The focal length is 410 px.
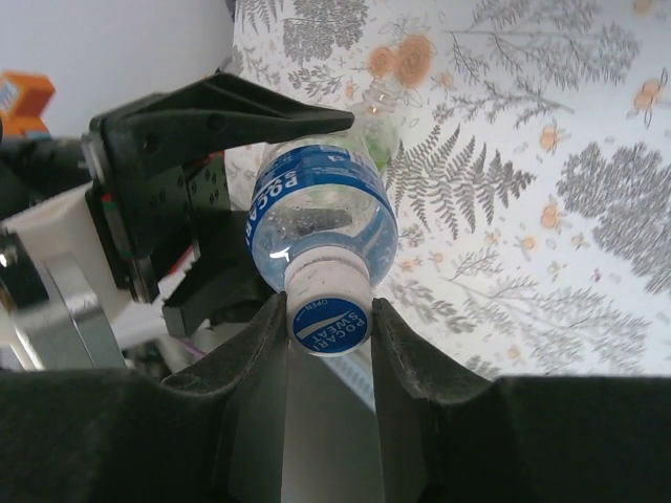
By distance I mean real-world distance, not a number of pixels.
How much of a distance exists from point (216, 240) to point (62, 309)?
4.48 inches

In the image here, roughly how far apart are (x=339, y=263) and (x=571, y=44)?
264mm

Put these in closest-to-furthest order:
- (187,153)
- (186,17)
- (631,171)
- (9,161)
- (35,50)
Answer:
(187,153)
(9,161)
(631,171)
(35,50)
(186,17)

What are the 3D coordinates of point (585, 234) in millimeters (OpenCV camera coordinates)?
(179, -11, 295)

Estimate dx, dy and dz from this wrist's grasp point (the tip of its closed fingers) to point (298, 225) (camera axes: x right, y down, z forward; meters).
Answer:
(-0.013, -0.028, 0.010)

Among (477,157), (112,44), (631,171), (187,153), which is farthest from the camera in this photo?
(112,44)

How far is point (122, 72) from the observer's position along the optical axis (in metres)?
0.61

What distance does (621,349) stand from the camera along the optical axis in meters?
0.29

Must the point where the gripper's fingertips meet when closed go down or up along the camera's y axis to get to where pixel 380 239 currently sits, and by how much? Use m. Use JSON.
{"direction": "up", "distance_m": 0.023}

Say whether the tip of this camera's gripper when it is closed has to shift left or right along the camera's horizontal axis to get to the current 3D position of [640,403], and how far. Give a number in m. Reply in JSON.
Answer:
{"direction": "right", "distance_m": 0.027}

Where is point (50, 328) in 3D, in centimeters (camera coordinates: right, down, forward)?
(-8.7, 2.4, 12.4)

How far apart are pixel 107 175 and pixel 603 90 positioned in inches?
11.89

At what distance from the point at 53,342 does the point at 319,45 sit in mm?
454

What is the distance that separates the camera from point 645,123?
260 mm

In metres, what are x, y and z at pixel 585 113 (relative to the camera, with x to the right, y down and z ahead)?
(0.173, -0.095, 0.284)

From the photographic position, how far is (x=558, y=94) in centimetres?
29.5

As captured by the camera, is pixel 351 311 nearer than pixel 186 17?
Yes

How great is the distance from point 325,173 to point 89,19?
59.8 centimetres

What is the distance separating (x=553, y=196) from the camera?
30.8 cm

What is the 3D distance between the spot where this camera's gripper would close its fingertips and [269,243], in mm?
35

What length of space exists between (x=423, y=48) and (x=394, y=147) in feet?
0.31

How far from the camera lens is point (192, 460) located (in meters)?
0.03

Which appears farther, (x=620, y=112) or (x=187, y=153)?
(x=620, y=112)

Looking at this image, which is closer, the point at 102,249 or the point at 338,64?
the point at 102,249

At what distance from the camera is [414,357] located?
8.9 centimetres

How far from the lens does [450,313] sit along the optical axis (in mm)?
396

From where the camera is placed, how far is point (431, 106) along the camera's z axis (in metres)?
0.38
